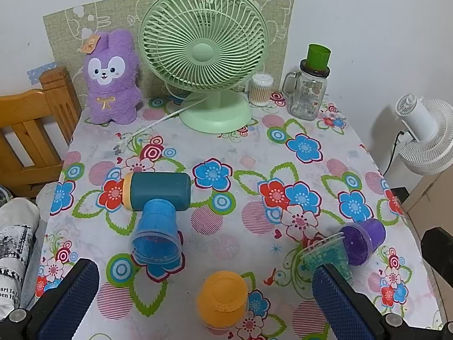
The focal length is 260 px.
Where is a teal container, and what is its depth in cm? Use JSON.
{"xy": [160, 191], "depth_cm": 40.5}
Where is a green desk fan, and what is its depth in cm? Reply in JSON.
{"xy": [204, 55], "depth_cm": 37.4}
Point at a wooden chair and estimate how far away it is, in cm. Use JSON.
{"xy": [5, 138], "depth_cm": 64.8}
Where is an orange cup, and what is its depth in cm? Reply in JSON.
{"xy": [222, 300], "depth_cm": 27.5}
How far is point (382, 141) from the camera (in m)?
0.902
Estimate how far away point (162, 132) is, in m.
0.571
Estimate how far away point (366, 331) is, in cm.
6.1
